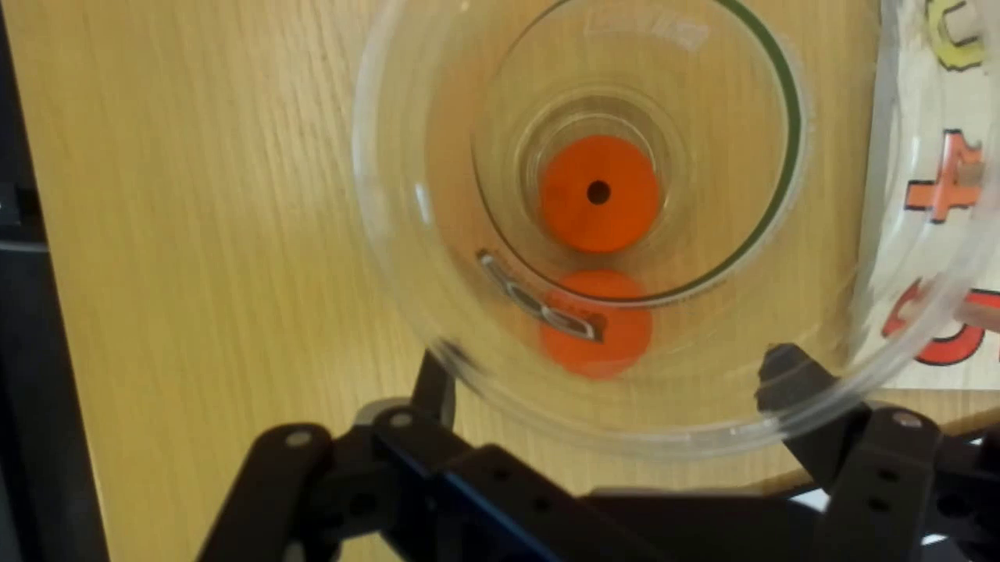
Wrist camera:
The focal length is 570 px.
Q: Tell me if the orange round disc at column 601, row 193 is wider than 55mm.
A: Nope.
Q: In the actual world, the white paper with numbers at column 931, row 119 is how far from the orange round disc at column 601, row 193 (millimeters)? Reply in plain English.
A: I get 99mm.
